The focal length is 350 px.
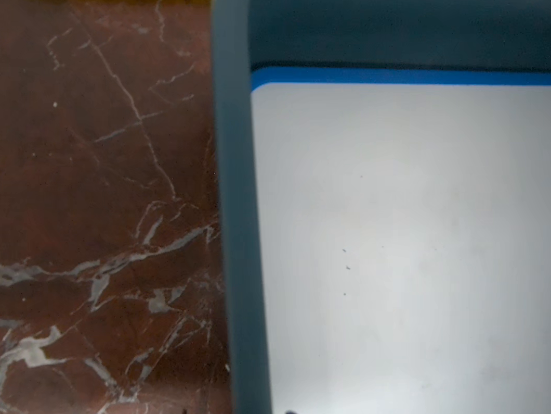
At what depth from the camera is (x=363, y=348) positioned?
0.465 ft

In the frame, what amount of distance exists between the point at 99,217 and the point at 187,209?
0.112 feet

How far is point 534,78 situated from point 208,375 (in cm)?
20.1

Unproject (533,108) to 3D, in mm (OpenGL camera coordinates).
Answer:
(120, 43, -191)

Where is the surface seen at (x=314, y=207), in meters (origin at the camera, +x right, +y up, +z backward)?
(0.015, -0.001, -0.146)

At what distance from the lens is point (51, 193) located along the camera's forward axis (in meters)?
0.120

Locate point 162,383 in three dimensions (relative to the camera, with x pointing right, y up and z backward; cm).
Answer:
(-4.4, -6.4, -12.6)

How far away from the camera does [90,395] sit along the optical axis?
0.116m

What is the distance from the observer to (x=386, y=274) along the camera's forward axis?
14.9cm

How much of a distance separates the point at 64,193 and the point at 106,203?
0.62 inches

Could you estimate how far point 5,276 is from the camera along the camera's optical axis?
0.111 metres

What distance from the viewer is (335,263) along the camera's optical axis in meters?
0.144

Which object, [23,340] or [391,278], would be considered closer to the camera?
[23,340]

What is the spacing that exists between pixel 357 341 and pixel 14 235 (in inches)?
5.34

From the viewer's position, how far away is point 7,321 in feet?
0.358

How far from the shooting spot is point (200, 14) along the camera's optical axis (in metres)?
0.151

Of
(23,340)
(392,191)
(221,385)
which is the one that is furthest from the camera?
(392,191)

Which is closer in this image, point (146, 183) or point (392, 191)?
point (146, 183)

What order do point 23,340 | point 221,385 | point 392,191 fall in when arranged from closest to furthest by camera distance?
point 23,340, point 221,385, point 392,191

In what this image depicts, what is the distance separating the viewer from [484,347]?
6.29 inches

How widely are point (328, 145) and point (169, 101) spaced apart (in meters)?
0.067

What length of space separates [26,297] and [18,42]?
0.291 feet

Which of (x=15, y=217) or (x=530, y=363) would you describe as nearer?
(x=15, y=217)
